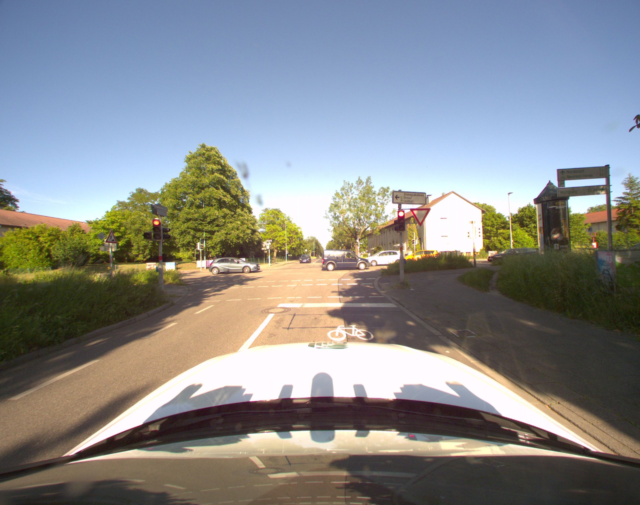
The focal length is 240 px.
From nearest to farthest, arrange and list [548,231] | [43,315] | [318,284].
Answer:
[43,315] < [318,284] < [548,231]

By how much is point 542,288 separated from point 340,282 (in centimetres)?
756

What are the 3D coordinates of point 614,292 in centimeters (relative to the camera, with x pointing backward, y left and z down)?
(-433, -525, 74)

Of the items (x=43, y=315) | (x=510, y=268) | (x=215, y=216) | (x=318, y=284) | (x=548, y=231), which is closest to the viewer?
(x=43, y=315)

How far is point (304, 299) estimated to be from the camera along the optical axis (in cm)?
763

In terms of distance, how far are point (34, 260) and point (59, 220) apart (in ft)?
81.2

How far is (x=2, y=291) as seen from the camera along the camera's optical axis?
642cm

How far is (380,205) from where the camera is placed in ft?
122

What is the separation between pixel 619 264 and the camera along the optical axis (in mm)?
4898

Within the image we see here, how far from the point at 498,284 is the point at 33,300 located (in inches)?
463

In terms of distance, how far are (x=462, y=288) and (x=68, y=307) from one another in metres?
10.7

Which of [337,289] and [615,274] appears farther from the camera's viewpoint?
[337,289]

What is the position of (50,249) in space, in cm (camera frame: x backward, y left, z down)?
(-3182, 3647, -18)

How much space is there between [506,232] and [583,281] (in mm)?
34660

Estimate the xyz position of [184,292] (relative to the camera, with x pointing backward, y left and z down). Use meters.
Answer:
(-10.75, 6.27, 1.85)

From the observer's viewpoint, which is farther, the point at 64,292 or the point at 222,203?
the point at 222,203

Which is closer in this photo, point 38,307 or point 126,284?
point 38,307

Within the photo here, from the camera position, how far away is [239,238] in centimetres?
2974

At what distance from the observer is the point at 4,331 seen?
3.80 metres

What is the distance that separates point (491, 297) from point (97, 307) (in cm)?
1013

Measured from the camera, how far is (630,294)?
4163 mm

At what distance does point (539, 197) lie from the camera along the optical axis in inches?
627

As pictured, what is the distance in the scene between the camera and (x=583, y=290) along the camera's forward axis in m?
4.73
